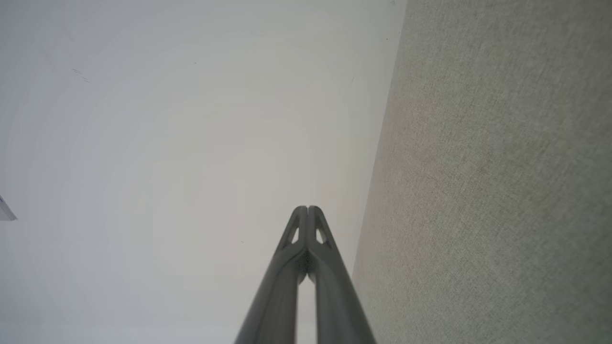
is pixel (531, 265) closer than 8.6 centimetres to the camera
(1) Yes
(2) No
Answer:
2
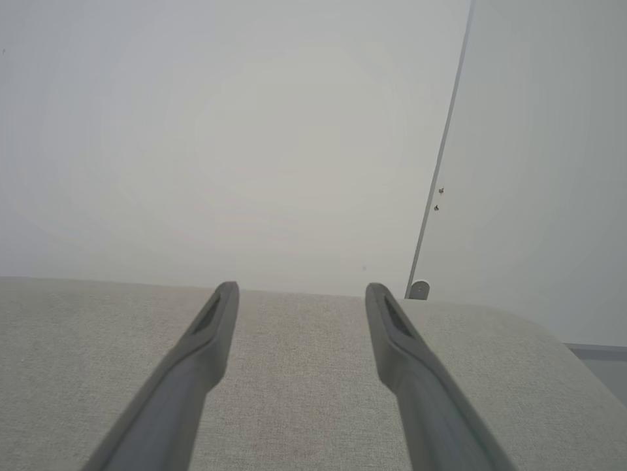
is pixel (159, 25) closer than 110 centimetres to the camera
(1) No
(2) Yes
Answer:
2
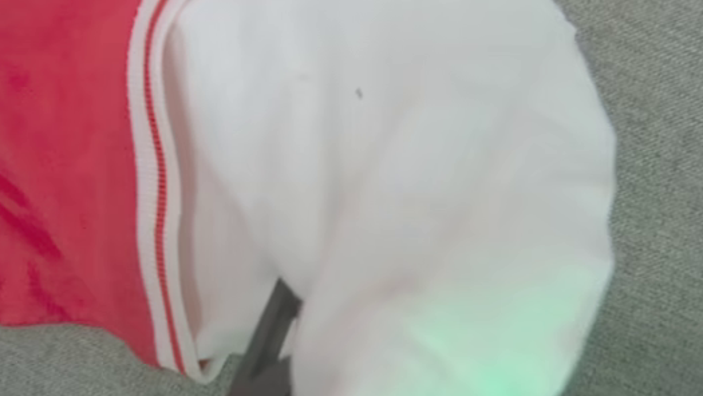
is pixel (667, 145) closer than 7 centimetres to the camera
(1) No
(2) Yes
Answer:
1
